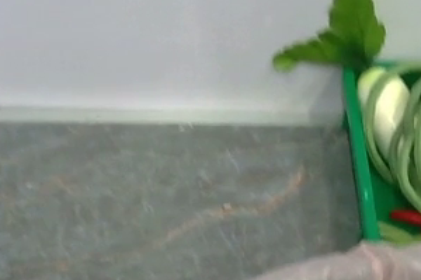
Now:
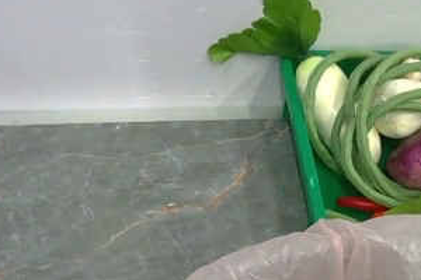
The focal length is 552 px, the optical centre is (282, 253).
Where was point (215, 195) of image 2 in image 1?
[270, 199]
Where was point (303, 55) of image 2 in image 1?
[366, 66]
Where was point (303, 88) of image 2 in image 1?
[364, 100]
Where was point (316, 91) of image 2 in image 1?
[376, 103]
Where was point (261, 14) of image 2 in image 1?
[326, 25]
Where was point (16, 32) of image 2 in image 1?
[93, 36]
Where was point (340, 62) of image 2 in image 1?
[403, 74]
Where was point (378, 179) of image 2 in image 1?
out of view
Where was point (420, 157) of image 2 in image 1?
out of view
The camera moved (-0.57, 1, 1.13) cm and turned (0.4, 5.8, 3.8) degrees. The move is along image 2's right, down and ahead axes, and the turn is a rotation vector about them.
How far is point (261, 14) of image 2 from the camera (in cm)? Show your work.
Match in image 1: (326, 25)
Lens distortion: small
Without the rotation = (326, 25) rotated by (-0.4, -5.8, -3.8) degrees = (255, 29)
Disparity in y = 29 − 14 = 15 px
Pixels from centre = 29 − 253 = -224 px
Depth = (focal length × move down − pixels from centre × move ahead) ÷ disparity = (552 × 1 − (-224) × 1.13) ÷ 15 = (552 − (-253.12)) ÷ 15 = 805.12 ÷ 15 = 53.7 cm
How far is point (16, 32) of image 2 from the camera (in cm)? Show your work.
Match in image 1: (93, 36)
Lens distortion: small
Without the rotation = (93, 36) rotated by (-0.4, -5.8, -3.8) degrees = (14, 47)
Disparity in y = 47 − 32 = 15 px
Pixels from centre = 47 − 253 = -206 px
Depth = (focal length × move down − pixels from centre × move ahead) ÷ disparity = (552 × 1 − (-206) × 1.13) ÷ 15 = (552 − (-232.78)) ÷ 15 = 784.78 ÷ 15 = 52.3 cm
